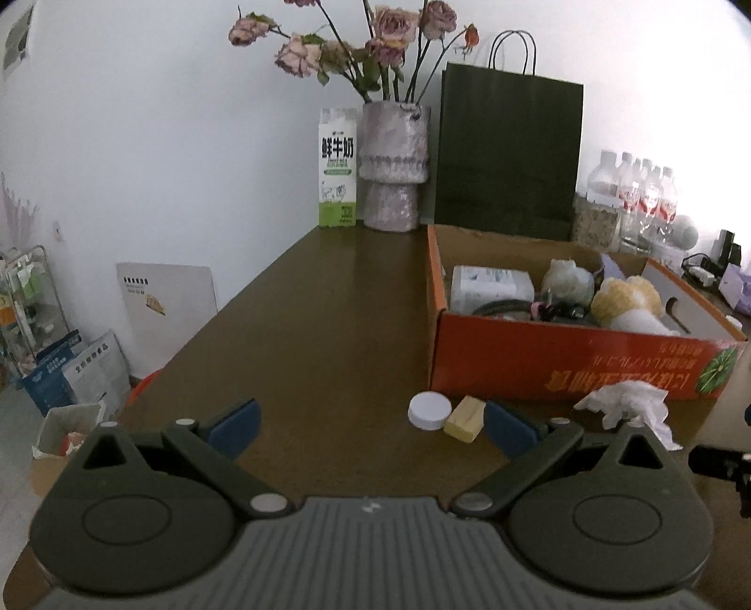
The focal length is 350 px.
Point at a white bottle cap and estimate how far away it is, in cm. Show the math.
Pixel: (428, 411)
Edge pixels: (409, 406), (448, 415)
Apparent size = √((448 − 409)² + (415 − 406)²) = 40 px
True size ≈ 2.7 cm
Depth = focal length × true size / apparent size = 350 × 2.7 / 40 = 23.6 cm
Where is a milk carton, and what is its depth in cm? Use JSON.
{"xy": [337, 128], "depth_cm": 58.1}
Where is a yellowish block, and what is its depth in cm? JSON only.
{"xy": [463, 424], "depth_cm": 21.4}
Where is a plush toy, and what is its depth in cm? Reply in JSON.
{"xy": [629, 306], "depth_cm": 27.4}
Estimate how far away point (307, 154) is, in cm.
70.3
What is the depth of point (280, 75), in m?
0.622
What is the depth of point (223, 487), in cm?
6.1
